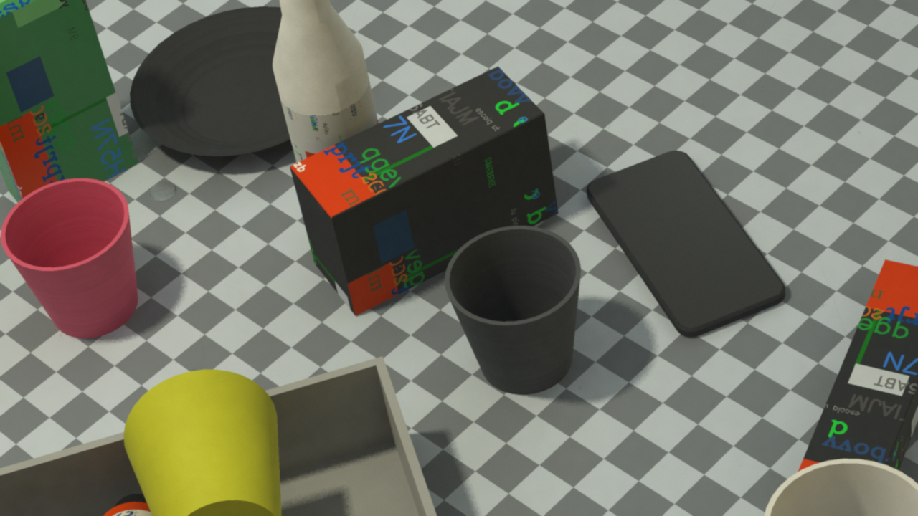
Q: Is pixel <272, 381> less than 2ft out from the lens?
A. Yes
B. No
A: B
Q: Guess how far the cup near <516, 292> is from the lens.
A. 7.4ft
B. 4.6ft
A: B
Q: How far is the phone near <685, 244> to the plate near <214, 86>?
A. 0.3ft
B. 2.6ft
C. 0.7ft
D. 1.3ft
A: D
